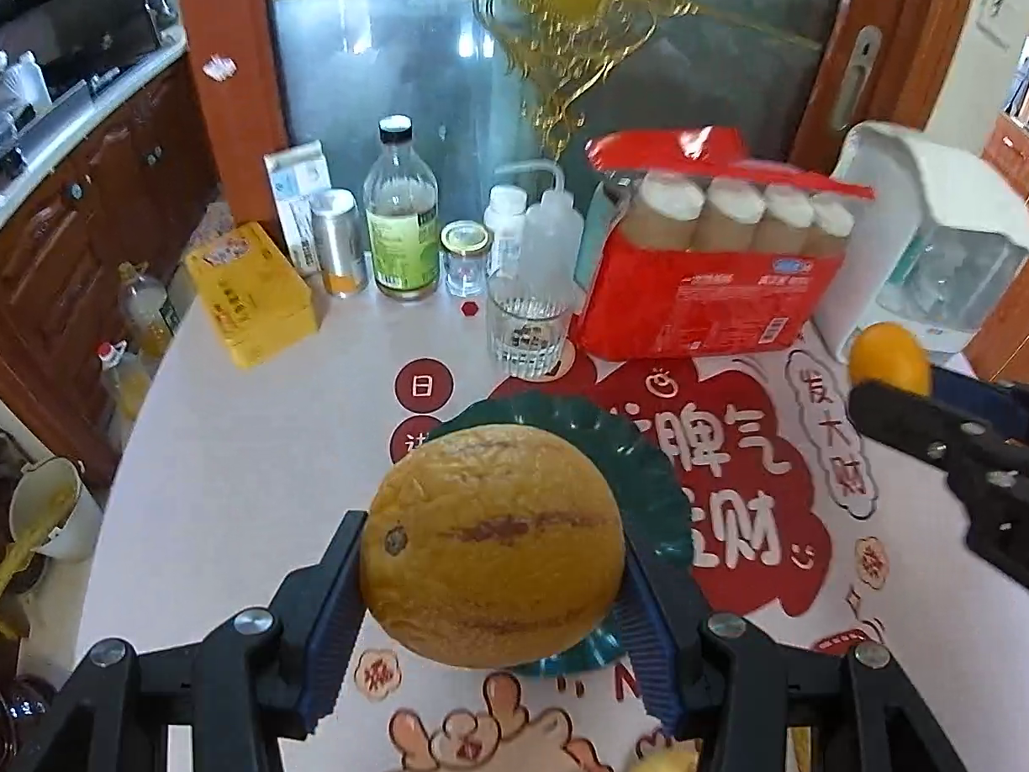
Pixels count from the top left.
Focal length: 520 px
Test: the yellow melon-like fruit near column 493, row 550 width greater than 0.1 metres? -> No
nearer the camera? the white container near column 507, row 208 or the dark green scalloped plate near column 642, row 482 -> The dark green scalloped plate is the nearer one.
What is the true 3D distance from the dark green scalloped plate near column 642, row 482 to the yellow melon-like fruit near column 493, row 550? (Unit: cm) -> 36.7 centimetres or so.
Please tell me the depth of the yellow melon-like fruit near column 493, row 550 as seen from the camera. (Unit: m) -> Depth: 0.080 metres.
